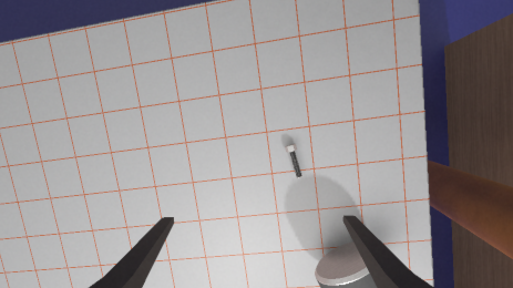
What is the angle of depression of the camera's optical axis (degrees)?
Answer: approx. 81 deg
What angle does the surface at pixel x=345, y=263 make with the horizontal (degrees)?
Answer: approx. 90 deg
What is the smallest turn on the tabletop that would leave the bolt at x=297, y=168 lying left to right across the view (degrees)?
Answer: approx. 73 deg
